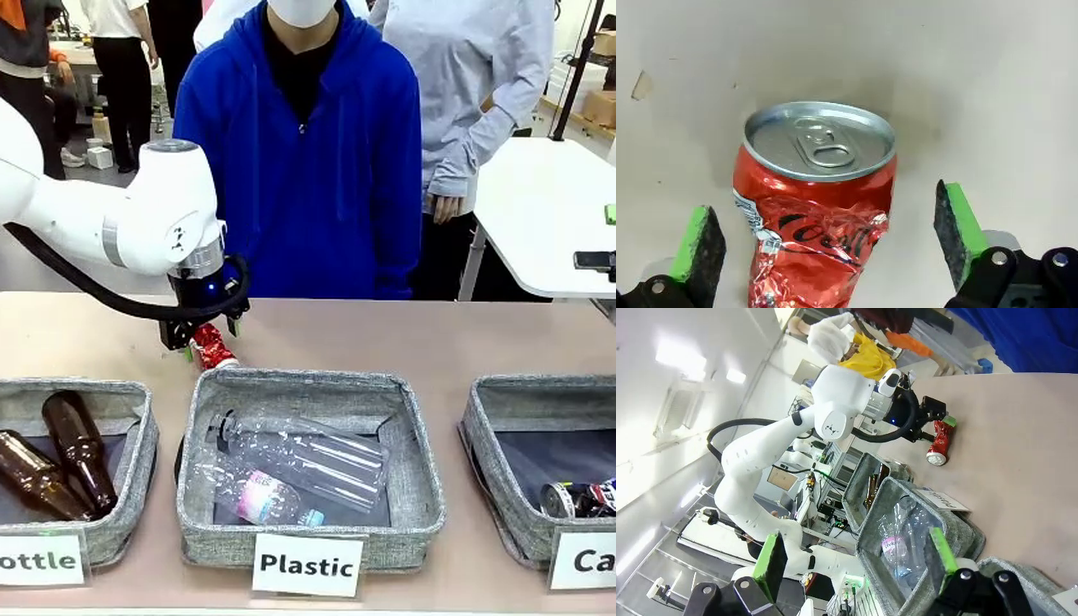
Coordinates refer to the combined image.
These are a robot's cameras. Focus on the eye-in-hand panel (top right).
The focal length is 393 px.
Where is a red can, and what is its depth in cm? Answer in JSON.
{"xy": [814, 225], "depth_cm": 11.8}
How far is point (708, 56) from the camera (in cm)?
13.9
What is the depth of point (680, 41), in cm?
13.6
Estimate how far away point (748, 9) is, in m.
0.14
